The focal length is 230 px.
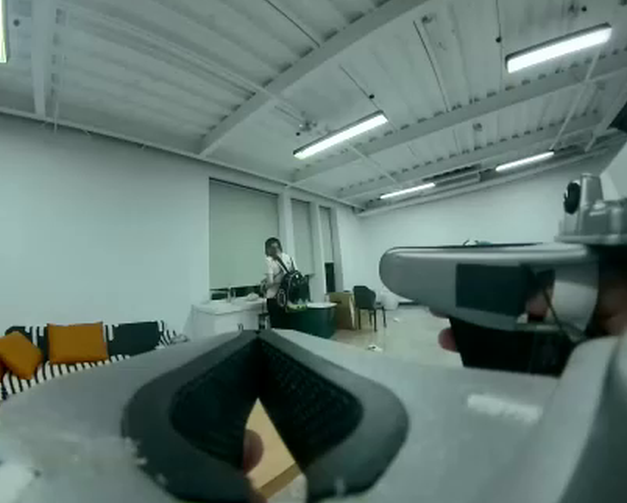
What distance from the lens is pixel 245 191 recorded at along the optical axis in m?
3.588

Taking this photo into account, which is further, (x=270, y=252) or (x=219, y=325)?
(x=270, y=252)

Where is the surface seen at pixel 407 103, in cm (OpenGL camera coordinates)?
(118.5, 164.5, -244.8)

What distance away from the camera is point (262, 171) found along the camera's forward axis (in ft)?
11.434

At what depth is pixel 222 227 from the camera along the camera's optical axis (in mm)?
3141

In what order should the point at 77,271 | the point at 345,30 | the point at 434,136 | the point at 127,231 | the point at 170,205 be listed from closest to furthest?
the point at 345,30
the point at 77,271
the point at 127,231
the point at 170,205
the point at 434,136

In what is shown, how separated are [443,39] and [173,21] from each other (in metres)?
2.190

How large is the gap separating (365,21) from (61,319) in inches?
140.27

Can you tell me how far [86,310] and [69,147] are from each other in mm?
1703

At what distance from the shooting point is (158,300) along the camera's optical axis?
2213 mm

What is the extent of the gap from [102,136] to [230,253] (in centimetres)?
226.4

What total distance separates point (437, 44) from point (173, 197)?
3186mm

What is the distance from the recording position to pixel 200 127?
2.248 metres

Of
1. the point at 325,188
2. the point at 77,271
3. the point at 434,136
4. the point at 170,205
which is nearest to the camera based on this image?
the point at 77,271

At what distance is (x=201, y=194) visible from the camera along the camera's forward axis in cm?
278.2

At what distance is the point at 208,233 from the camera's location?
282.1cm

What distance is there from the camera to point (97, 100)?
1.348m

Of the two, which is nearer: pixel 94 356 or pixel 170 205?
pixel 94 356

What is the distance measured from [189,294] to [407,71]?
3.351 m

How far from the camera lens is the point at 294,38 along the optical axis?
1367 millimetres

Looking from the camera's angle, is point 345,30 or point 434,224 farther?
point 434,224

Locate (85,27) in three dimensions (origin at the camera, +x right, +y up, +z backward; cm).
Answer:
(-146.9, 151.2, -65.6)

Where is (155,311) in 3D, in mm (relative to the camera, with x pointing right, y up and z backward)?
(-1647, -715, -2170)
